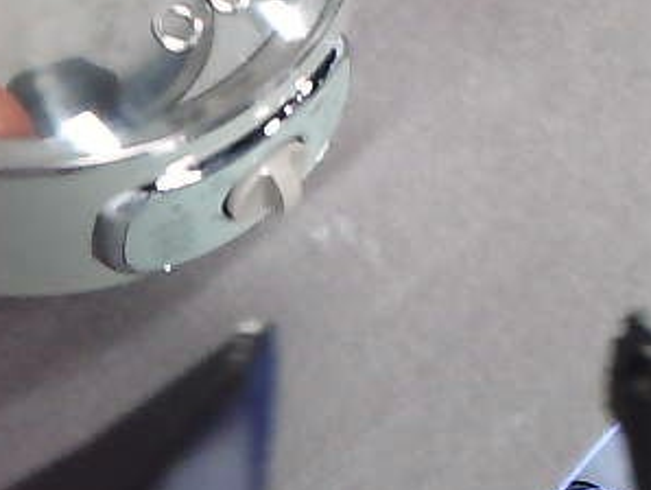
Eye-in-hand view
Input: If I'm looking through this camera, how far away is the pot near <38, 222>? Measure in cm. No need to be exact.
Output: That's 35 cm.
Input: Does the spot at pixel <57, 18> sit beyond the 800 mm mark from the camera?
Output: nope
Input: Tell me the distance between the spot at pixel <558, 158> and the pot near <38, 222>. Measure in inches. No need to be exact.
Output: ~11 in
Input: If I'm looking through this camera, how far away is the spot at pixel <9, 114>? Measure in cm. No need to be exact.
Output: Around 36 cm.
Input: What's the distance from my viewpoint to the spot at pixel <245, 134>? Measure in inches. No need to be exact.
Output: It's roughly 14 in from the lens.
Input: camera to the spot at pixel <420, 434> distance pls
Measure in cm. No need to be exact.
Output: It's about 45 cm away.
